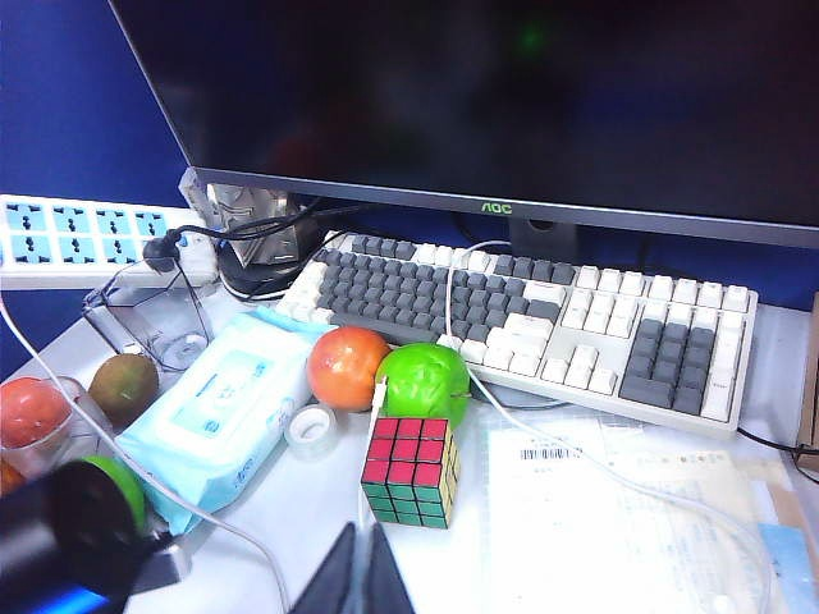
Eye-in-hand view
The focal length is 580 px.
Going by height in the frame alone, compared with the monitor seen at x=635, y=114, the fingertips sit lower.
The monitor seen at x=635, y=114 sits 0.319 m from the gripper's fingertips.
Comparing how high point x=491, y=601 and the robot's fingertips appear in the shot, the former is lower.
